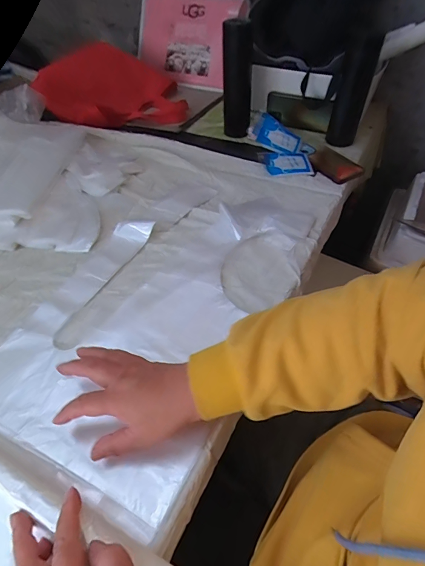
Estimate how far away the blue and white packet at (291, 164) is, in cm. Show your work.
Edge pixels: (262, 163), (310, 162)
Real span ≈ 9.9 cm
Span in pixels = √((310 - 262)² + (163 - 162)²) = 48 px
Focal length ≈ 350 px
Distance = focal length × real span / span in pixels = 350 × 9.9 / 48 = 72.2 cm
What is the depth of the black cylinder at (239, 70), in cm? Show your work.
Edge pixels: (238, 17), (237, 138)
Real span ≈ 26.1 cm
Span in pixels = √((238 - 237)² + (138 - 17)²) = 121 px
Distance = focal length × real span / span in pixels = 350 × 26.1 / 121 = 75.5 cm
